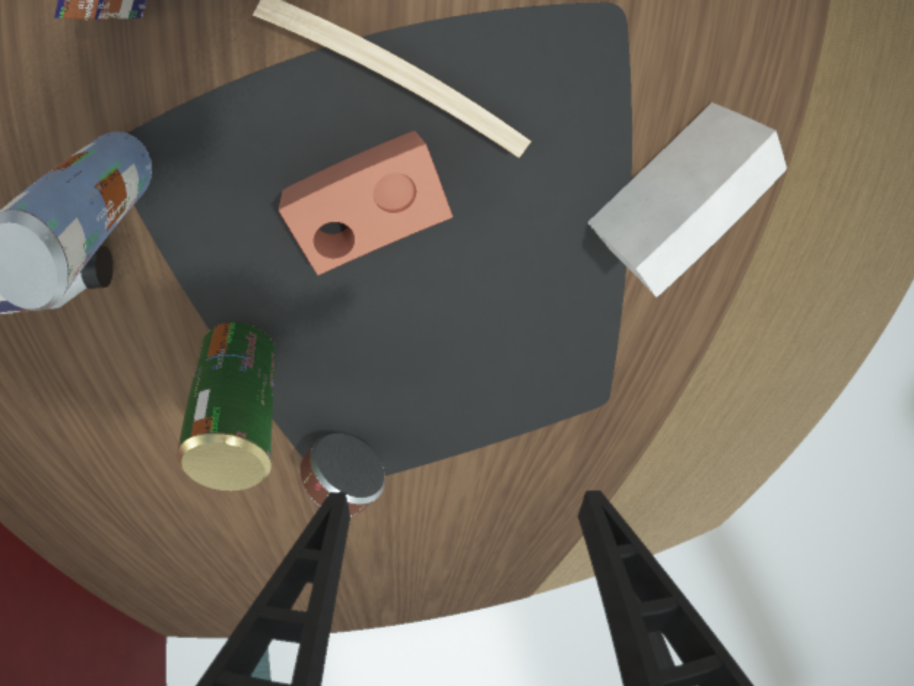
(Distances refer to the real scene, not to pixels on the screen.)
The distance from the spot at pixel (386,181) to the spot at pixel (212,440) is 193 mm.
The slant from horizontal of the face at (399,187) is 0 degrees.
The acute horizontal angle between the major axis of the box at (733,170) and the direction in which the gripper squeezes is 47 degrees.
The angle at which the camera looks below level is 46 degrees.
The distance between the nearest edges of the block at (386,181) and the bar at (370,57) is 23 mm.
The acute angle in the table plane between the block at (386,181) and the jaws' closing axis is 19 degrees.
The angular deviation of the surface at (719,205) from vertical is 90 degrees.
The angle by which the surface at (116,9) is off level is 90 degrees.
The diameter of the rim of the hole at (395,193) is 27 mm.
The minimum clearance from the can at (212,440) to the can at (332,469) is 85 mm.
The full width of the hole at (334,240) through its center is 27 mm.
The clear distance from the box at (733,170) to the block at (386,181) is 130 mm.
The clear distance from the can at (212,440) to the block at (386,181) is 84 mm.
